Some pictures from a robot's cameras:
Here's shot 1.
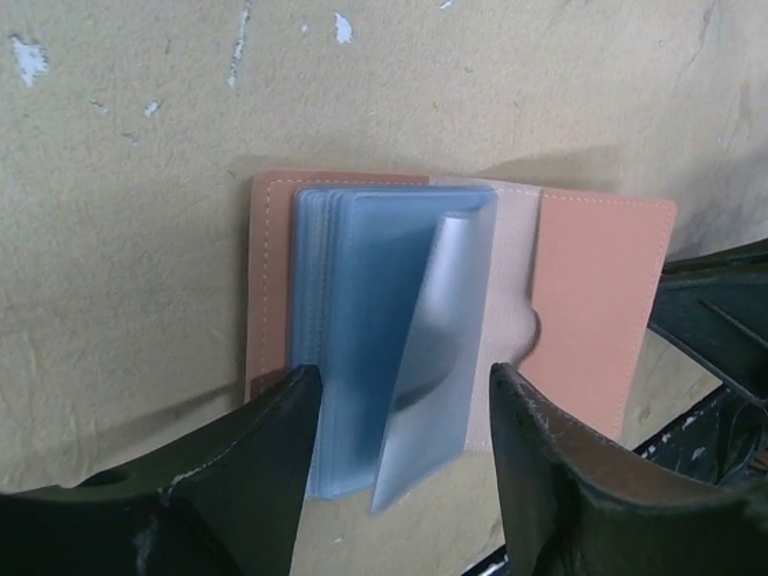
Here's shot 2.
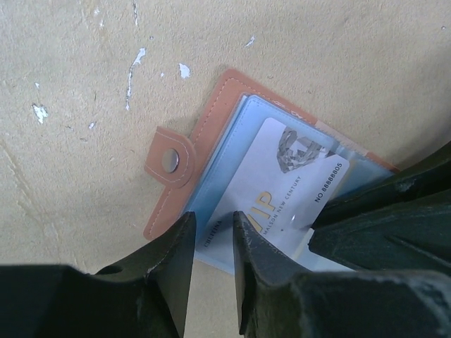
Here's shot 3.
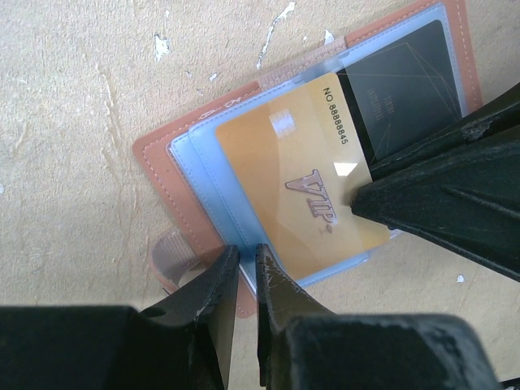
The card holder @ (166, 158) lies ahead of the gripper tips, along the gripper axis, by 2.2 cm.
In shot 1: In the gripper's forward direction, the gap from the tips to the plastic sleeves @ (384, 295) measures 1.7 cm.
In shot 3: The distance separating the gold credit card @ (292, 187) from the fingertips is 3.7 cm.
